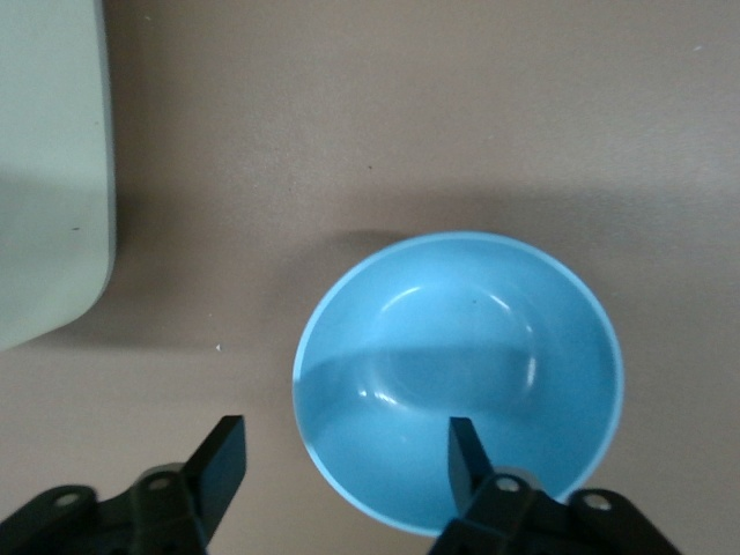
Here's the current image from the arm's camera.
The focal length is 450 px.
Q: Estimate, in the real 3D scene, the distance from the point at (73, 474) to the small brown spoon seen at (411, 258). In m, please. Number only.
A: Small brown spoon not visible
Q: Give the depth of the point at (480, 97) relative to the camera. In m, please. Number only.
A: 0.212
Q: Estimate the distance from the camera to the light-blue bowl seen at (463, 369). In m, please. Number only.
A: 0.224
